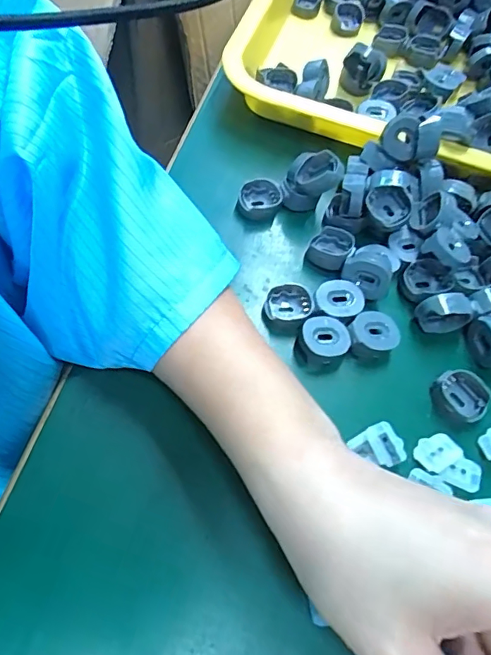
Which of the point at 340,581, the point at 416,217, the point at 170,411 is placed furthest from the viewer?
the point at 416,217

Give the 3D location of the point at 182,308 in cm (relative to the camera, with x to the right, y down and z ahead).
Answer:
(-3.0, -0.9, 22.1)

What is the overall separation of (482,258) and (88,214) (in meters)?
0.252

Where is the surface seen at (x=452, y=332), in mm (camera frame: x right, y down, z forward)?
(124, 3, 314)

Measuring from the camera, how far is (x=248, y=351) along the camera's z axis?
221mm

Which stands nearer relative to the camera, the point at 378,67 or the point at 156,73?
the point at 378,67

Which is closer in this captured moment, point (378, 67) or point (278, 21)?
point (378, 67)

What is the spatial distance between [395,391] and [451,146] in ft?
0.564

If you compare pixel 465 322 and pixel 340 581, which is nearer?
pixel 340 581

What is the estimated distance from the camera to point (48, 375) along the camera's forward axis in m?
0.249

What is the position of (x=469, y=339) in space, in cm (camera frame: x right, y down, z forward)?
(13.2, 0.7, 30.9)

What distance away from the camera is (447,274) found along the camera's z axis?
0.320 m

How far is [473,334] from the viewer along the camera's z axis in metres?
0.307

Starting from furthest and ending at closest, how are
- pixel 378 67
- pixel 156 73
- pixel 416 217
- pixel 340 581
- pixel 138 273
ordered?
pixel 156 73, pixel 378 67, pixel 416 217, pixel 138 273, pixel 340 581

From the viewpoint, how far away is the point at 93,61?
226 millimetres

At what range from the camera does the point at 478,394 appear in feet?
0.958

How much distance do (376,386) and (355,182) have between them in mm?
127

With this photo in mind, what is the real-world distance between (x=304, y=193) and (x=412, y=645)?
0.822ft

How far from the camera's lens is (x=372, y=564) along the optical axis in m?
0.172

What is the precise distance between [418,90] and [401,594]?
0.363 metres

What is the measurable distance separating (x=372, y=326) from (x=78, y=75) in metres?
0.208

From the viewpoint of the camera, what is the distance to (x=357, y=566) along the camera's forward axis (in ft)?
0.570

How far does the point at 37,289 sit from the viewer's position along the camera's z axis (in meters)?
0.226
